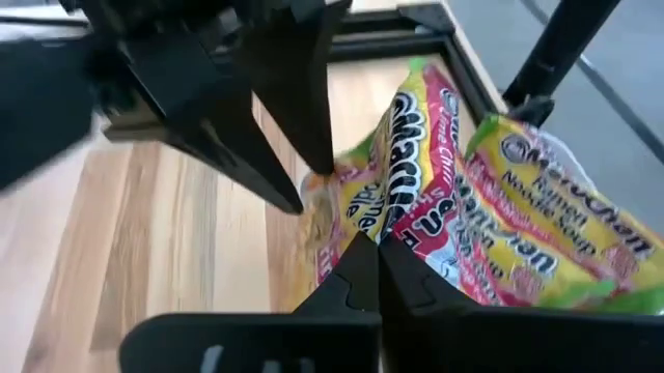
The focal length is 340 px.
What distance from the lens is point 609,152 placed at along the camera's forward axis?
147.6cm

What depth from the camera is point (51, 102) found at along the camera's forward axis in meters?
0.066

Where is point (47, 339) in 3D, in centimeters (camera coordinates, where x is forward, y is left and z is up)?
(24.6, 21.5, -11.2)

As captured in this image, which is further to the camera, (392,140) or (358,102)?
(358,102)

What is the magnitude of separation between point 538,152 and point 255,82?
7.19 inches

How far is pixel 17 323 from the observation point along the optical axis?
0.825 ft

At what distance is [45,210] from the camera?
303 millimetres

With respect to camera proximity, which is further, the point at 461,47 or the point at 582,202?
the point at 461,47

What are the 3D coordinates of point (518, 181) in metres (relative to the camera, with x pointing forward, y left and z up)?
(0.224, -0.122, 0.005)

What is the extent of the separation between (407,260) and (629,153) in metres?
1.899

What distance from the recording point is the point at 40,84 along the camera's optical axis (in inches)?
2.55

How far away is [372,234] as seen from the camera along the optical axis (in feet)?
0.337

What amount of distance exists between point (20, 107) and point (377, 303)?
76 mm

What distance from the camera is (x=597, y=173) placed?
141.6 centimetres

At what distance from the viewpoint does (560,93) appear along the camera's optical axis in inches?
65.71

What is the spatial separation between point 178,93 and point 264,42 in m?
0.065

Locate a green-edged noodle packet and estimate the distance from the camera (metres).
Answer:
(399, 155), 0.120 metres

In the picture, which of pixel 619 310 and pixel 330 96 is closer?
pixel 619 310
